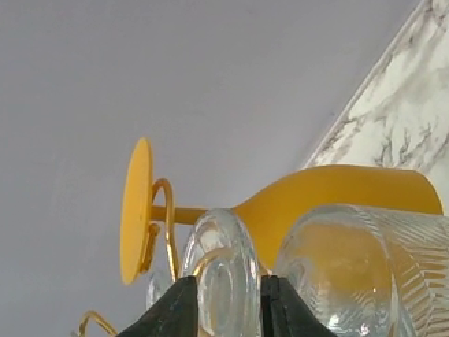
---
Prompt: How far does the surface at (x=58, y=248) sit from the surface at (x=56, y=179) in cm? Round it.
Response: About 15 centimeters

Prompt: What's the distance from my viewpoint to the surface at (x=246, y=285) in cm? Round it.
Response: About 16 centimeters

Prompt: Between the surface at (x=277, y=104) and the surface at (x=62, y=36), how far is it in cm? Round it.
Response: About 25 centimeters

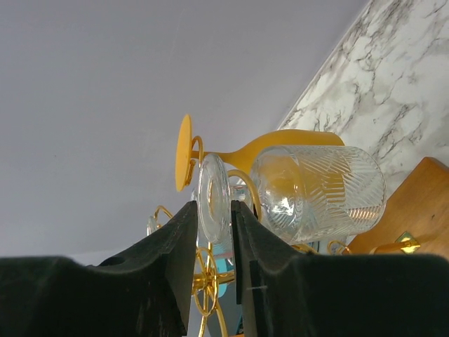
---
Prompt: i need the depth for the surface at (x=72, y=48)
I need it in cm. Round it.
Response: About 43 centimeters

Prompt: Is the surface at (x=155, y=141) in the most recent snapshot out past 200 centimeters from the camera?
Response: Nope

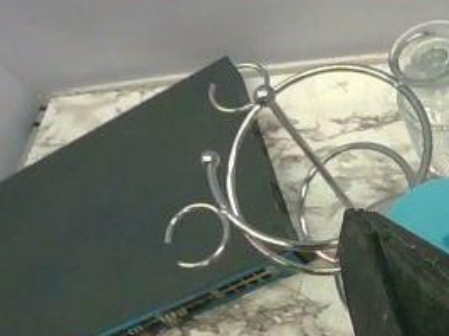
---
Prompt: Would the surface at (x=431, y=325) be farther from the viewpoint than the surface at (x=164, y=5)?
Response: Nope

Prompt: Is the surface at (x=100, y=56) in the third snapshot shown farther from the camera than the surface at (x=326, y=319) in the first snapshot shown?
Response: Yep

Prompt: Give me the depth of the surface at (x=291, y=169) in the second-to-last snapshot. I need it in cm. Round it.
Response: About 19 centimeters

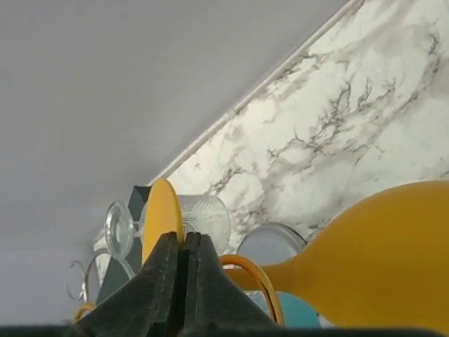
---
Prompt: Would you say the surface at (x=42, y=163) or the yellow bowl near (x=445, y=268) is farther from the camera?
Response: The surface at (x=42, y=163)

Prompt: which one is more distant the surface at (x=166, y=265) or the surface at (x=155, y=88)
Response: The surface at (x=155, y=88)

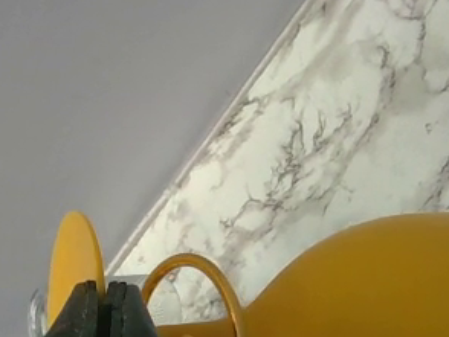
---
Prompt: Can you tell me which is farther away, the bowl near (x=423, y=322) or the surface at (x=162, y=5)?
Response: The surface at (x=162, y=5)

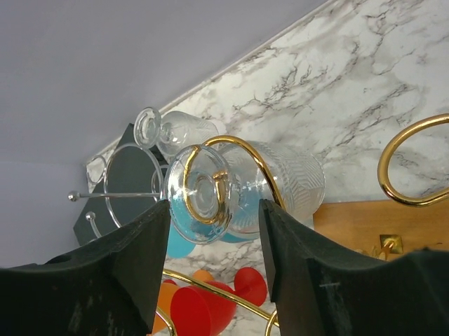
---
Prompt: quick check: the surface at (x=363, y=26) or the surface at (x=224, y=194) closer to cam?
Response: The surface at (x=224, y=194)

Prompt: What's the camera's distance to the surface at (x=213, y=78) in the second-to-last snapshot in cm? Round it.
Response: About 63 centimeters

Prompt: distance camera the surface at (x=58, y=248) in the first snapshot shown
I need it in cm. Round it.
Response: About 75 centimeters

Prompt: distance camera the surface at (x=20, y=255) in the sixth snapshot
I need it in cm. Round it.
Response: About 79 centimeters

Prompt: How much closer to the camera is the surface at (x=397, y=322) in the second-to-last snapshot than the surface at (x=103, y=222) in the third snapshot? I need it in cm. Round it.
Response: 63 centimeters

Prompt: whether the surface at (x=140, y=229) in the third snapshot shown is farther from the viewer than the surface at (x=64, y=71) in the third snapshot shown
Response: Nope

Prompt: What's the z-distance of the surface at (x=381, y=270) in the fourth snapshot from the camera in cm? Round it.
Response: About 15 centimeters

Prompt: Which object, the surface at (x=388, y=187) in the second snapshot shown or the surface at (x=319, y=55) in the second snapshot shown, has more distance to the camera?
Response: The surface at (x=319, y=55) in the second snapshot shown

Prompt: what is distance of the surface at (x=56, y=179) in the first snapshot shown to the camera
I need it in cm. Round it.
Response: About 64 centimeters

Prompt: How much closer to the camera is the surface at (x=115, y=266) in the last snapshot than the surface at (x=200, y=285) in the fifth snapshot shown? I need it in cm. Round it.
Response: 61 centimeters

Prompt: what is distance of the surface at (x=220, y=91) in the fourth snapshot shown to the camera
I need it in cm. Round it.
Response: About 66 centimeters

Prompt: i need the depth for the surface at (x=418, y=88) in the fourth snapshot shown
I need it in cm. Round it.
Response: About 46 centimeters

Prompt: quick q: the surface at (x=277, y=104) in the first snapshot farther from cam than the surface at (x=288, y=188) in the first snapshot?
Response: Yep

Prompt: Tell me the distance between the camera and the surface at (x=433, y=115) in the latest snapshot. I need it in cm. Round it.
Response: About 37 centimeters

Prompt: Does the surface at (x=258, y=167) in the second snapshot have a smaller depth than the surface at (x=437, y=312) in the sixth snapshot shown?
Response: Nope

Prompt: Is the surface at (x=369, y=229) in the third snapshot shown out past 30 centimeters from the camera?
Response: Nope

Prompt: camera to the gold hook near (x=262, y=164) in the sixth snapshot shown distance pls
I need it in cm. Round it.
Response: About 14 centimeters

